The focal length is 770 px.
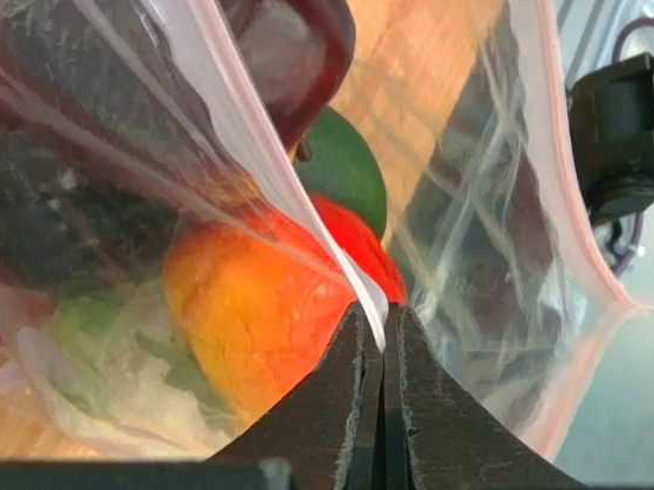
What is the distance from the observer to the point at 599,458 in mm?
550

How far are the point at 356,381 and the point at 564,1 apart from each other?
63.1 cm

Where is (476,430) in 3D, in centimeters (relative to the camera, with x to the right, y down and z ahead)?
(1.7, 2.1, 8.8)

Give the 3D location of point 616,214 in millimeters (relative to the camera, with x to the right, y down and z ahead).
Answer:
(191, -20, 493)

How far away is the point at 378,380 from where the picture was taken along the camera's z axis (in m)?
0.108

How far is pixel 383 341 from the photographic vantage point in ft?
0.411

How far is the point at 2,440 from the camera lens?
383mm

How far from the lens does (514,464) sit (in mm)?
78

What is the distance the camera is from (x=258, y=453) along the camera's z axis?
0.081 m

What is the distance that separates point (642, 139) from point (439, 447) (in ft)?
1.342

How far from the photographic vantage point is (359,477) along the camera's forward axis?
0.074 meters

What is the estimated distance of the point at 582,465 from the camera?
54.2 centimetres

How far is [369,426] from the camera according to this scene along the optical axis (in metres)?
0.093

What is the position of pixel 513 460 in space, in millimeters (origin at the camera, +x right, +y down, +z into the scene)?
(20, 23, 80)
